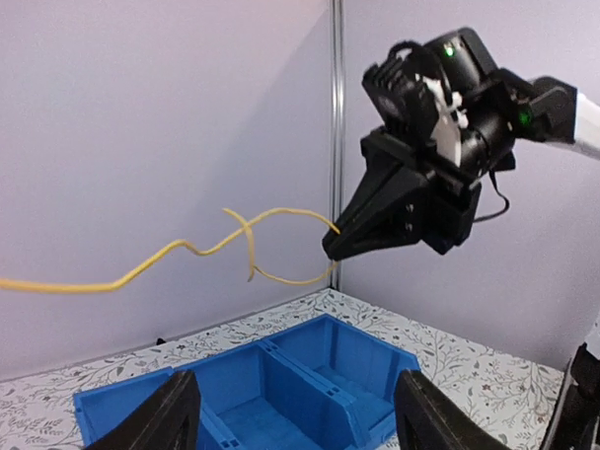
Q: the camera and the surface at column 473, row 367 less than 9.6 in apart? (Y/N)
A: N.
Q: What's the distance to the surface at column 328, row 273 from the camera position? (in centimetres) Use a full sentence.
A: From where the picture was taken, the surface at column 328, row 273 is about 105.3 cm away.
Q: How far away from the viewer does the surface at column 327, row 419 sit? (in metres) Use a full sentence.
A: From the viewpoint of this photo, the surface at column 327, row 419 is 0.400 m away.
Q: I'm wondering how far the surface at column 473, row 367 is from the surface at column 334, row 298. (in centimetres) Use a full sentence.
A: Taking depth into account, the surface at column 334, row 298 and the surface at column 473, row 367 are 45.1 cm apart.
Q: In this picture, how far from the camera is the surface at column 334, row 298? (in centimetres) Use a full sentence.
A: In this image, the depth of the surface at column 334, row 298 is roughly 94.8 cm.
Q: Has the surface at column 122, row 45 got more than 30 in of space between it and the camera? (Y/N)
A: N.
